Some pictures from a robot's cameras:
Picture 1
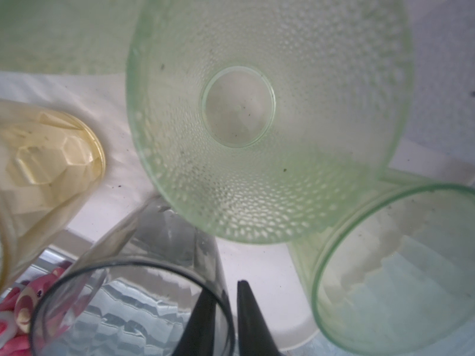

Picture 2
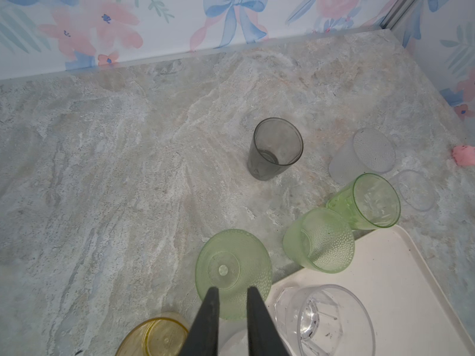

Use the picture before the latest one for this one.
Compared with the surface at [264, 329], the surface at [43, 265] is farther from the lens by 7.9 cm.
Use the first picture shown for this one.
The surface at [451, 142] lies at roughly 15.0 cm from the camera.
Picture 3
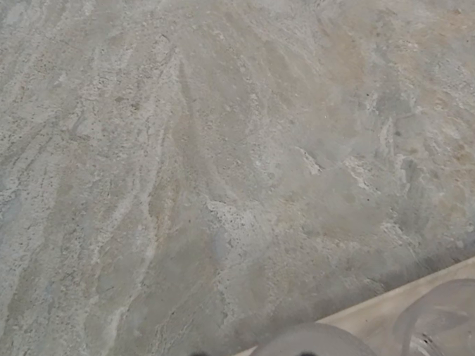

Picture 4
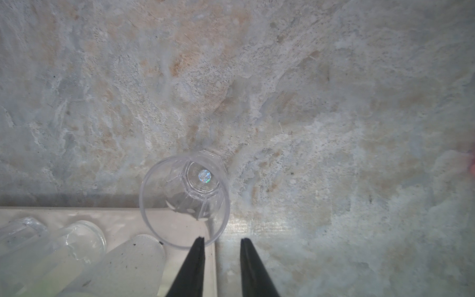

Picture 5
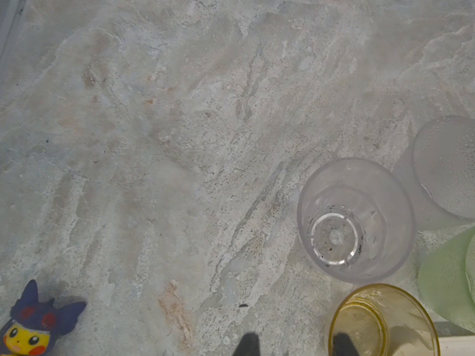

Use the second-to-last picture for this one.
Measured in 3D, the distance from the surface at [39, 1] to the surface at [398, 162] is 39.5 cm.
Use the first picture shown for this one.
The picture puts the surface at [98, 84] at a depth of 11.2 cm.
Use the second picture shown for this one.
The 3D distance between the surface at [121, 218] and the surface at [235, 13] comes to 43.0 cm.
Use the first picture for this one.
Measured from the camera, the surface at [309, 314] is 18.7 cm away.
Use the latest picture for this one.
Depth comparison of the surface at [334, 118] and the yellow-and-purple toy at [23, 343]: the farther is the surface at [334, 118].
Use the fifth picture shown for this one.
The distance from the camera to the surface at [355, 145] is 32.1 cm.
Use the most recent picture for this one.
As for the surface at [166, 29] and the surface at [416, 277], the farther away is the surface at [166, 29].
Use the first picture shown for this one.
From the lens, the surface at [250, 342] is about 6.1 cm away.
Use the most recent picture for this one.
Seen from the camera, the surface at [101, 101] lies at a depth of 36.9 cm.
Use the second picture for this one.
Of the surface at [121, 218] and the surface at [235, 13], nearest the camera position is the surface at [121, 218].
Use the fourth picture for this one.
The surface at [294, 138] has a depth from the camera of 18.2 cm.
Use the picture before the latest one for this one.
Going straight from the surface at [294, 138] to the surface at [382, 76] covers 9.1 cm.
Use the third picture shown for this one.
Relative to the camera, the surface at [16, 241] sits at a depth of 31.7 cm.
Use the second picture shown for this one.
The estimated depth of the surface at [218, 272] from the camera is 19.5 cm.
